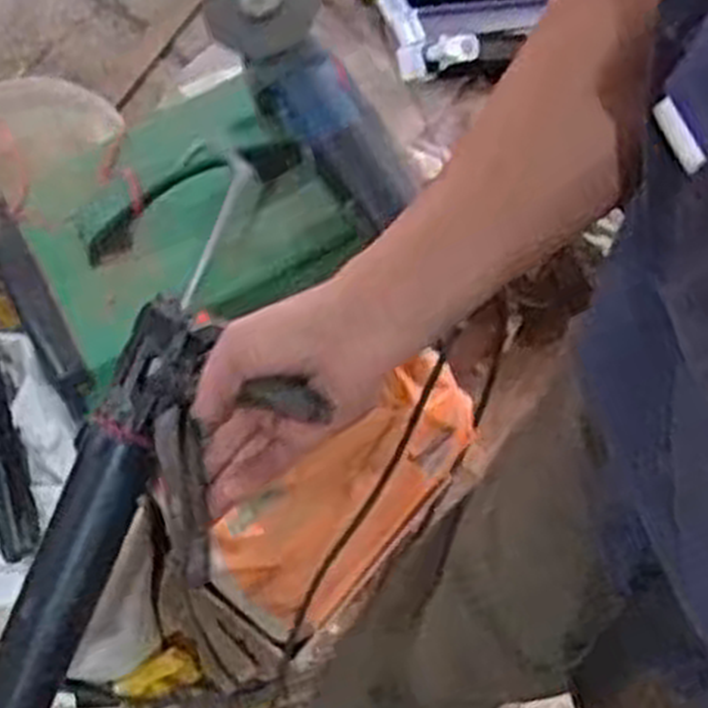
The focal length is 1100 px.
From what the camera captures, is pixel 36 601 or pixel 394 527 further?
pixel 394 527

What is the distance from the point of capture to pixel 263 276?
3.117ft

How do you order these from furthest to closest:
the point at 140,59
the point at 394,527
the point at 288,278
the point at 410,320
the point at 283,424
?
the point at 140,59 > the point at 394,527 > the point at 288,278 > the point at 283,424 > the point at 410,320

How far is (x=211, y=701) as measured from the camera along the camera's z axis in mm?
1330

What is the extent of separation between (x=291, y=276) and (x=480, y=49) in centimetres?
53.6

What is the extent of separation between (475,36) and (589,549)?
0.841 meters

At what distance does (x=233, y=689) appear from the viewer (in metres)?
1.336

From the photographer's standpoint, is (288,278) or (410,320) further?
(288,278)

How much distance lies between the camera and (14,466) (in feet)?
3.665

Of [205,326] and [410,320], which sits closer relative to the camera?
[410,320]

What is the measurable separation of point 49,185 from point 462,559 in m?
0.489

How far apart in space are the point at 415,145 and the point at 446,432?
356mm

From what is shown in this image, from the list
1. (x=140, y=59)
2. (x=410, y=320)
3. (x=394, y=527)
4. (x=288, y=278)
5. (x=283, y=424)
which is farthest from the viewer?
(x=140, y=59)

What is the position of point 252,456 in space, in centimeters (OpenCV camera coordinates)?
(-6.0, 6.1, 64.9)

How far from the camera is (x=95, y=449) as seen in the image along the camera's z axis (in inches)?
28.04

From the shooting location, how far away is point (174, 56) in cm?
179.2

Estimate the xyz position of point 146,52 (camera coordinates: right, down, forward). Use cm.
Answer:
(-33.8, -48.6, 180.2)

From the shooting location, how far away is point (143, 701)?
1.295 metres

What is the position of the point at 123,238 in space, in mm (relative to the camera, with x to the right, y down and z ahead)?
(-198, -99, 935)

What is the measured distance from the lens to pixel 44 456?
1.127 metres

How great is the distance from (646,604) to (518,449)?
0.161 meters

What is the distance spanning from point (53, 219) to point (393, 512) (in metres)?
0.540

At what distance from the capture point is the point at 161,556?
1303 mm
